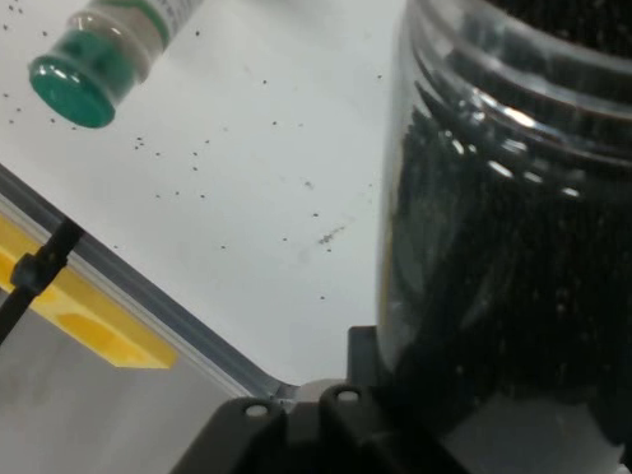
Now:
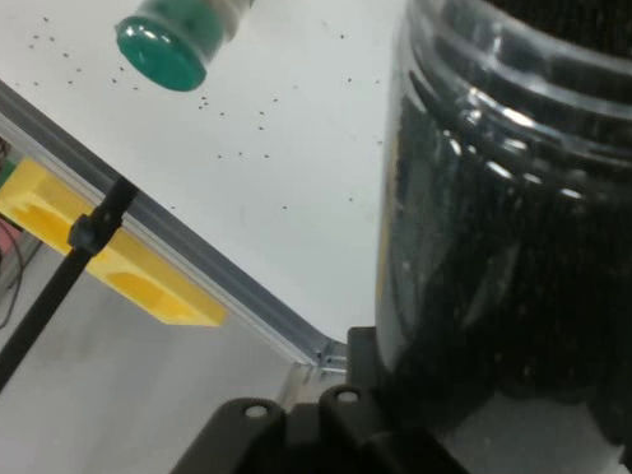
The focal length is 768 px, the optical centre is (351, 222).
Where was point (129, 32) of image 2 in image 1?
[41, 71]
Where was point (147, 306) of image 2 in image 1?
[96, 348]
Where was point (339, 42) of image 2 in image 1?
[262, 88]
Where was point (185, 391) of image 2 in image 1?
[136, 437]
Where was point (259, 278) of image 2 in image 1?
[202, 318]
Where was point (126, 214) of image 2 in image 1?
[73, 254]
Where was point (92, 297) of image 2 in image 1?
[46, 340]
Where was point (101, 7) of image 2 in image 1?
[38, 49]
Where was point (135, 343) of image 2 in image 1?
[88, 387]
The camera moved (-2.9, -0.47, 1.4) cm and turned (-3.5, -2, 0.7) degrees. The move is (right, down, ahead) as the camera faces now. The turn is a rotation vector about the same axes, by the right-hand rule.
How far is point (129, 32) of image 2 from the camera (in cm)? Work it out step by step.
In image 1: (41, 71)
Lens distortion: small
With the camera's turn undone = (41, 71) rotated by (3.5, 2, -0.7) degrees = (66, 28)
Parallax in x = 66 - 129 = -63 px
Pixels from centre = 66 - 351 = -285 px
Depth = (focal length * move right - pixels from centre * move ahead) / parallax = (768 * (-2.9) - (-285) * 1.4) / (-63) = (-2227.2 - (-399)) / (-63) = -1828.2 / (-63) = 29.0 cm
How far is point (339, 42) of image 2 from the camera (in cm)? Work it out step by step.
In image 1: (262, 88)
Lens distortion: small
With the camera's turn undone = (262, 88) rotated by (3.5, 2, -0.7) degrees = (286, 41)
Parallax in x = 286 - 339 = -53 px
Pixels from centre = 286 - 351 = -65 px
Depth = (focal length * move right - pixels from centre * move ahead) / parallax = (768 * (-2.9) - (-65) * 1.4) / (-53) = (-2227.2 - (-91)) / (-53) = -2136.2 / (-53) = 40.3 cm
